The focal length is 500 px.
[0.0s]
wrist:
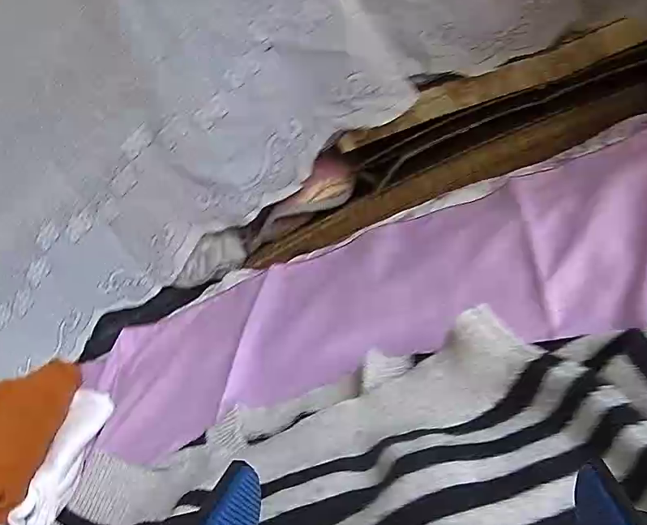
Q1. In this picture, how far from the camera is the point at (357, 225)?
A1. 61 cm

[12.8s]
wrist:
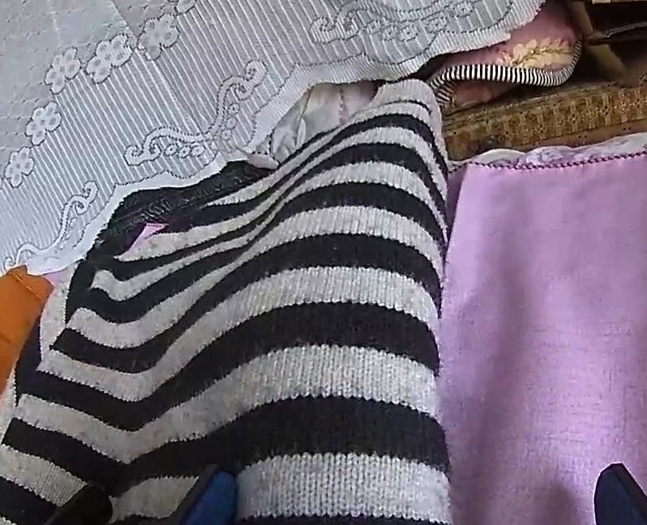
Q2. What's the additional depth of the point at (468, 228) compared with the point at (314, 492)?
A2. 10 cm

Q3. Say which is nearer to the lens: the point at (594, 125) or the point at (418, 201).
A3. the point at (418, 201)

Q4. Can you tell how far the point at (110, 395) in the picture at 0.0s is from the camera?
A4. 55 cm

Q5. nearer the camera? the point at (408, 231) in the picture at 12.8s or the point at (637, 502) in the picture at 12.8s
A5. the point at (637, 502) in the picture at 12.8s

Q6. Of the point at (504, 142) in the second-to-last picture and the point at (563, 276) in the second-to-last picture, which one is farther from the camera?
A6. the point at (504, 142) in the second-to-last picture

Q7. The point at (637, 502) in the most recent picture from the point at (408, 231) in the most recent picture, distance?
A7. 11 cm

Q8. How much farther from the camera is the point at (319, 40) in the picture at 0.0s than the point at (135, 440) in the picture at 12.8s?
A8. 35 cm

